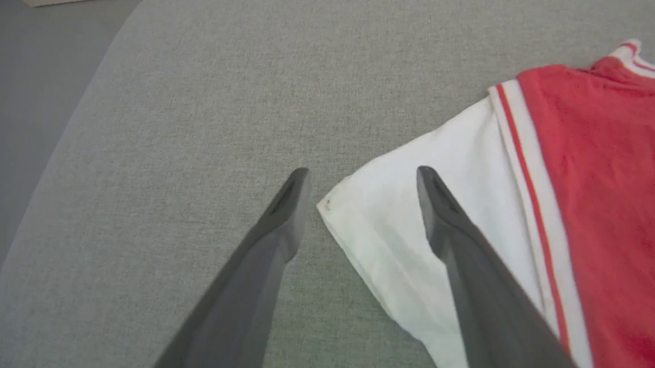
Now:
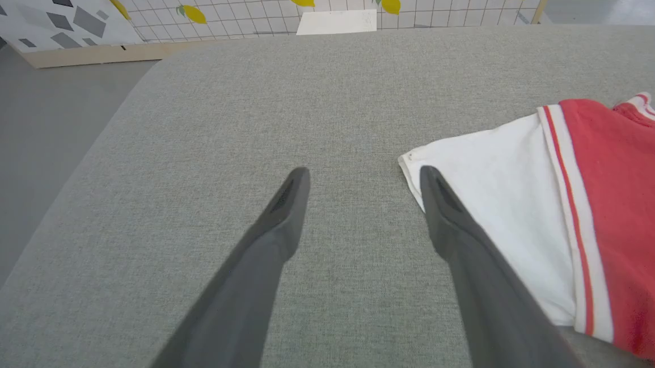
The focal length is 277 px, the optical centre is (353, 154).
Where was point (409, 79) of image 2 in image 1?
[450, 28]
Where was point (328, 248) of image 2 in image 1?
[341, 261]
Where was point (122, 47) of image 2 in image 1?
out of view
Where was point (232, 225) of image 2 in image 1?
[228, 224]
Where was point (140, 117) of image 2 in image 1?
[121, 77]
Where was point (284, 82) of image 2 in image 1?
[286, 31]
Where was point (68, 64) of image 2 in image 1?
[63, 2]
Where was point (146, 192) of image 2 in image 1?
[130, 175]
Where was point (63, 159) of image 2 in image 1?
[71, 106]
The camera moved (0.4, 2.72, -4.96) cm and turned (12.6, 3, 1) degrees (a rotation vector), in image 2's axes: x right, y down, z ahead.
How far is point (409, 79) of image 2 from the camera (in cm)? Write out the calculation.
In image 1: (450, 28)
Lens distortion: small
Without the rotation = (450, 28) rotated by (-12.6, -3, -1) degrees = (426, 96)
Disparity in x = 426 - 409 = 17 px
Pixels from centre = 426 - 353 = 73 px
Depth = (focal length × move right - pixels from centre × move ahead) / disparity = (277 × 0.4 - 73 × (-4.96)) / 17 = (110.8 - (-362.08)) / 17 = 472.88 / 17 = 27.8 cm
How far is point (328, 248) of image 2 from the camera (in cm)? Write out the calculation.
In image 1: (341, 261)
Lens distortion: small
Without the rotation = (341, 261) rotated by (-12.6, -3, -1) degrees = (327, 340)
Disparity in y = 340 - 248 = 92 px
Pixels from centre = 340 - 154 = 186 px
Depth = (focal length × move down - pixels from centre × move ahead) / disparity = (277 × 2.72 - 186 × (-4.96)) / 92 = (753.44 - (-922.56)) / 92 = 1676 / 92 = 18.2 cm
